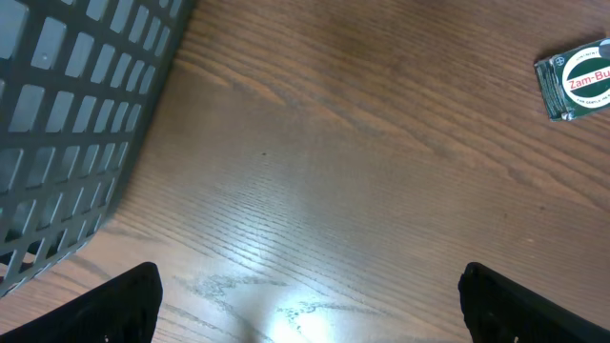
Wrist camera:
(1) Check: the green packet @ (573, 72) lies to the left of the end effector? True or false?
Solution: false
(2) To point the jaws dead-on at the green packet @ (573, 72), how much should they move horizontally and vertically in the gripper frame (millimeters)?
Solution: The gripper should go 247 mm right and 30 mm up.
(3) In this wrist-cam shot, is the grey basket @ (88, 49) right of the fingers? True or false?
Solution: false
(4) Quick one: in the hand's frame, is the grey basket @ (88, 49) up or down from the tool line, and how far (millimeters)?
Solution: In gripper coordinates, the vertical correction needed to align with the grey basket @ (88, 49) is 58 mm up.
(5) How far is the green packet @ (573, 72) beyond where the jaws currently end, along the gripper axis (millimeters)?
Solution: 227 mm forward.
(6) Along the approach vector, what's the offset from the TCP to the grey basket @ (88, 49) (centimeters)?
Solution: Estimated 12.4 cm.
